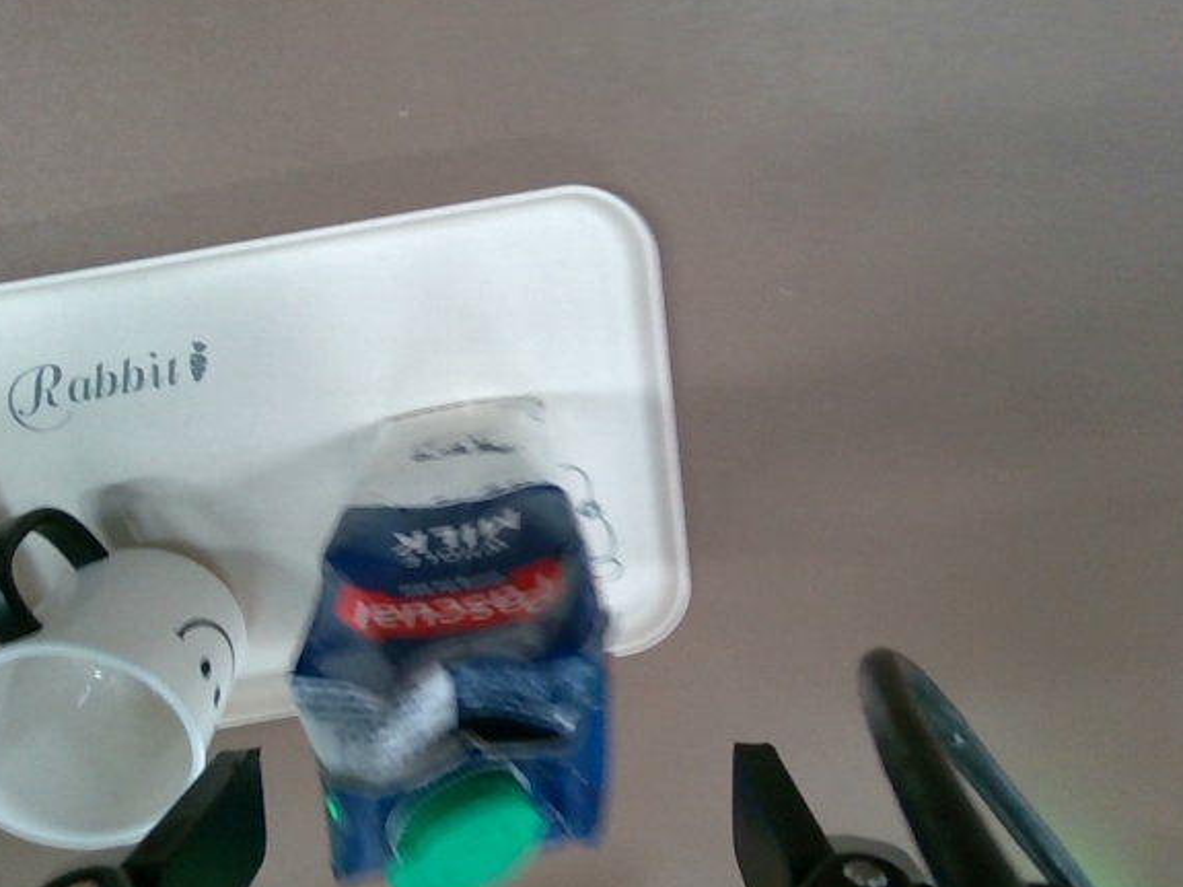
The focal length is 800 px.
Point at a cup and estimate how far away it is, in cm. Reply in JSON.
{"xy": [73, 733], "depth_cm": 33.9}
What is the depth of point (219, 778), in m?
0.134
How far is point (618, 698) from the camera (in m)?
0.422
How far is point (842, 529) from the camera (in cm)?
39.5
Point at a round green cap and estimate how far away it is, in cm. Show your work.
Pixel: (474, 834)
Endpoints: (390, 879), (533, 807)
Size in the image = √((533 − 390)² + (879 − 807)²) = 160 px
True size ≈ 3.5 cm
Depth = focal length × true size / size in the image = 800 × 3.5 / 160 = 17.5 cm
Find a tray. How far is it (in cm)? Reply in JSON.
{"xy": [190, 402], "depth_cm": 33.8}
